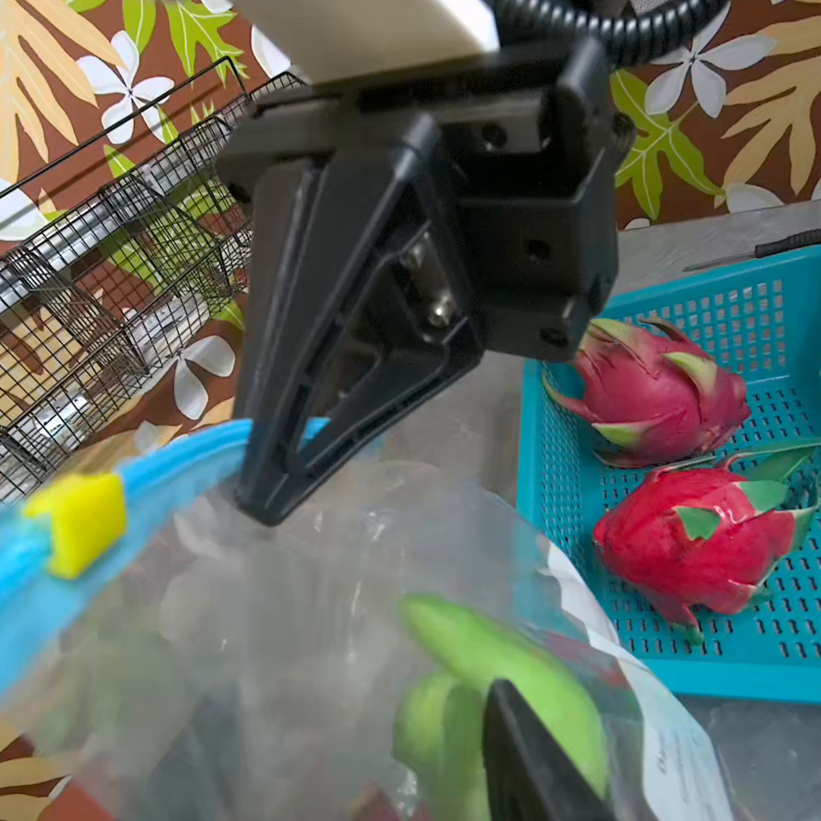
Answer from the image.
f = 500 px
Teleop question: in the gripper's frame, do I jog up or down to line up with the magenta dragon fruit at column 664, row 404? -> Down.
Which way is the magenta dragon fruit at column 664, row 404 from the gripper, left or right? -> Right.
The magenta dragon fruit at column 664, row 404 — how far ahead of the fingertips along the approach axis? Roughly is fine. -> 311 millimeters.
